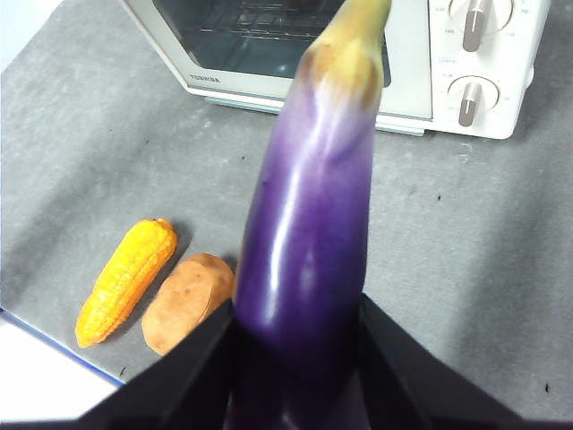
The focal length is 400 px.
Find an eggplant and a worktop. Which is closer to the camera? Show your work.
Eggplant: pixel (309, 243), depth: about 9.4 cm
Worktop: pixel (466, 233), depth: about 34.2 cm
Comparison: 9.4 < 34.2
Closer to the camera: eggplant
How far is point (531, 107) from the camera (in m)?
0.378
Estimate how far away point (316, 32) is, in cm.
33.1
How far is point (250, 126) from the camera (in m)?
0.475
